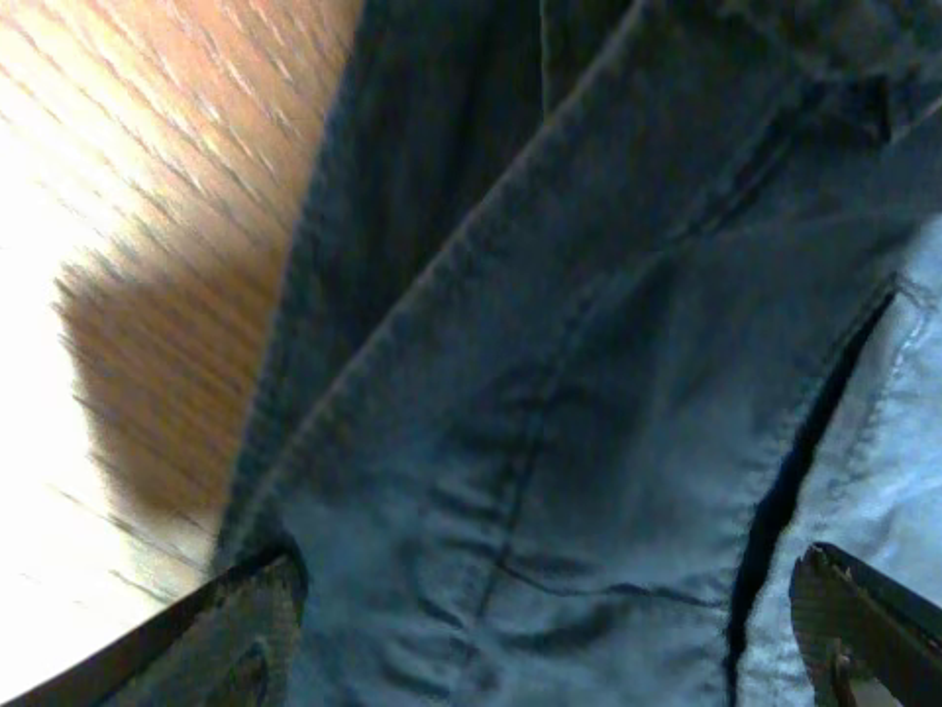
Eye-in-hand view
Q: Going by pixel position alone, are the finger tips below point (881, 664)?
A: No.
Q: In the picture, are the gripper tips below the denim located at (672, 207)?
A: Yes.
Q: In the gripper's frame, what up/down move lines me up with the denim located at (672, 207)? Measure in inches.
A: Move 1.8 in up.
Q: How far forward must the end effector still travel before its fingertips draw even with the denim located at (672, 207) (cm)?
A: 4.1 cm more.
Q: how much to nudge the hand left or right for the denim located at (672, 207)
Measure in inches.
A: 0.9 in to the right, more or less.
